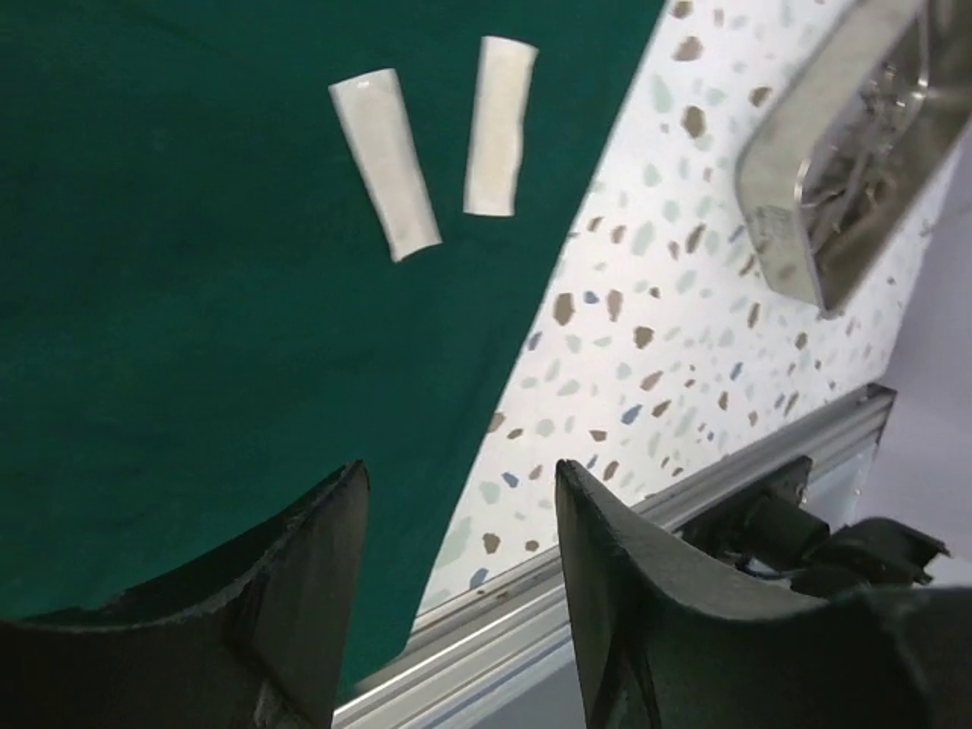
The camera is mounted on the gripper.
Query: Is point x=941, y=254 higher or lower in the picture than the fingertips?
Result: higher
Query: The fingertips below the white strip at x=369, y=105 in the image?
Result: yes
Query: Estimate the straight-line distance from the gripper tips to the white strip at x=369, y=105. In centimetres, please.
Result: 14.4
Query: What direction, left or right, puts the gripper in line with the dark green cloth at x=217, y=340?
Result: left
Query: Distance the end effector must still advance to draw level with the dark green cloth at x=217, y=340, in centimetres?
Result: 7.2
